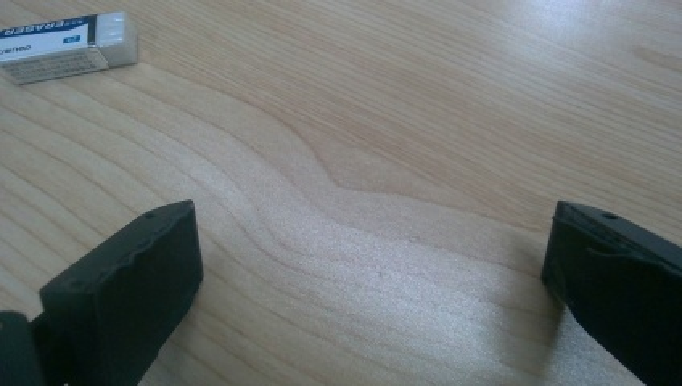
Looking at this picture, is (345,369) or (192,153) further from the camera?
(192,153)

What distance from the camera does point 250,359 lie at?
8.8cm

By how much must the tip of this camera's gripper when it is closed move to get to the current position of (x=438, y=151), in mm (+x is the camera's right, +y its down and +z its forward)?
(24, -20, 3)

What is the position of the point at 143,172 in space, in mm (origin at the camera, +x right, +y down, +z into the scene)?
(-63, -6, 112)

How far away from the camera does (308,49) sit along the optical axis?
13.7cm

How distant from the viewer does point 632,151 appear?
116 millimetres

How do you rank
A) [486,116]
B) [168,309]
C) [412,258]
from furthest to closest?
[486,116] > [412,258] > [168,309]

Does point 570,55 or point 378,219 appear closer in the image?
point 378,219

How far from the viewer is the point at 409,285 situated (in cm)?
9.6

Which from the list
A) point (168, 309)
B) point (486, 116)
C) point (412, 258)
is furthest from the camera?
point (486, 116)

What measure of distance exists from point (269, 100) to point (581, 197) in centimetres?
10.8

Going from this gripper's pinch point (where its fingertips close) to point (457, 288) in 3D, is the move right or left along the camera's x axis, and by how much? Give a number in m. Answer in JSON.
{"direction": "right", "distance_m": 0.023}

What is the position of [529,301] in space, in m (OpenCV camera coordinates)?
(0.052, 0.030, 0.095)

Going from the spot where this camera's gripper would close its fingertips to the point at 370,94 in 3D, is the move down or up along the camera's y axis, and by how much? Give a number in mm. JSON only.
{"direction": "up", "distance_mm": 42}

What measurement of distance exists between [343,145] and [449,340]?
0.066 m

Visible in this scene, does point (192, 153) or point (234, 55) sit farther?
point (234, 55)

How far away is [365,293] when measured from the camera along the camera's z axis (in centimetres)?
9.5

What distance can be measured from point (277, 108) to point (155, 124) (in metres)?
0.042

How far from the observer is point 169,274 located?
71mm

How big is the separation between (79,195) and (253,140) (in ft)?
0.184

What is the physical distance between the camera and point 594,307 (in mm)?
71

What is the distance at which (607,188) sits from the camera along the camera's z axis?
0.359 feet

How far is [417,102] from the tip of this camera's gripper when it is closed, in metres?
0.045

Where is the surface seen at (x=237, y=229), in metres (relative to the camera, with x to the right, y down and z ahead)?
(-0.030, 0.011, 0.103)

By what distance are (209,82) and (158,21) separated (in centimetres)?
4.4

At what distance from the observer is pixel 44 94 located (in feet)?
0.416

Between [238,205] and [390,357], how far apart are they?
2.39 inches
